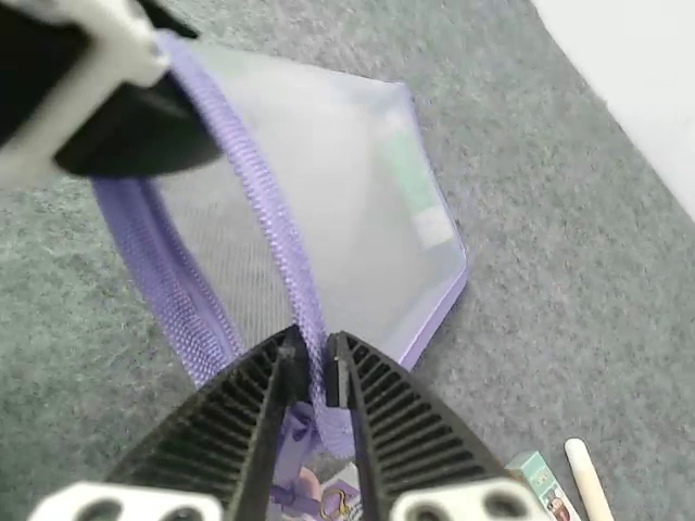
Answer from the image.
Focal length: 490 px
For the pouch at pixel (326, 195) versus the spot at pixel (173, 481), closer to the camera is the spot at pixel (173, 481).
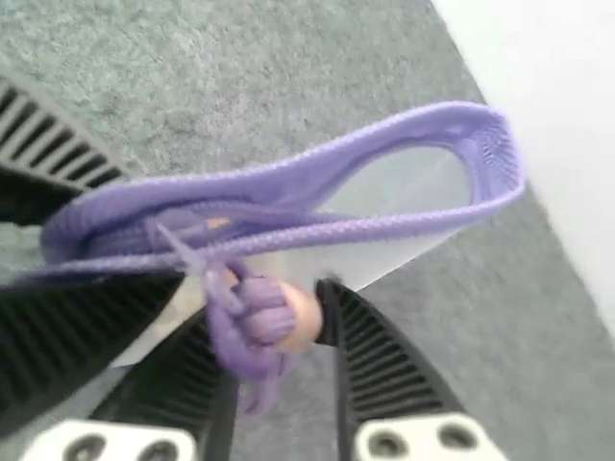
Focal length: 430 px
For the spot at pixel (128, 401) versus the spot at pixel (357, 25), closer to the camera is the spot at pixel (128, 401).
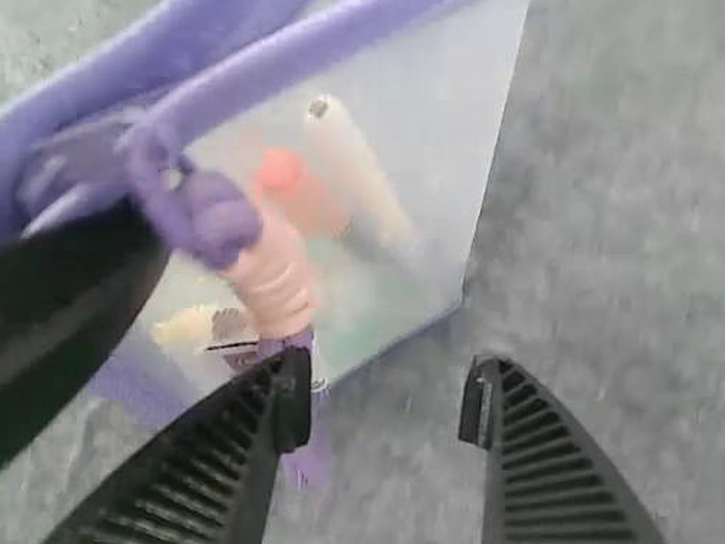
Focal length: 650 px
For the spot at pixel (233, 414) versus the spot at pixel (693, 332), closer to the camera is the spot at pixel (233, 414).
